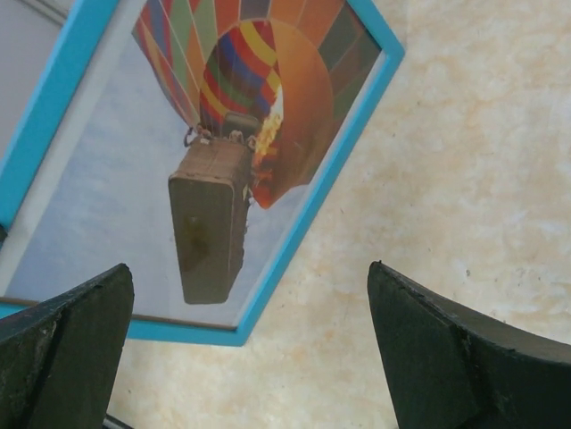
Q1. The point at (160, 55) or the point at (279, 337), which one's closer?
A1. The point at (160, 55)

Q2. Where along the depth axis is the point at (113, 191), counting from the camera?
A2. 0.323 m

Q3. Check if the point at (203, 230) is closer to camera than the point at (397, 123). Reply YES or NO.
A3. YES

Q4. Now find how far the point at (397, 123) is from the point at (279, 337).
A4. 0.304 m

Q5. How far off is the point at (138, 111) from whoever took this picture?
A5. 0.310 m

Q6. So how far away from us is the point at (149, 68) in this picture?
A6. 0.302 m

Q7. how far is it the point at (149, 68) to the point at (203, 230)
A7. 0.168 m

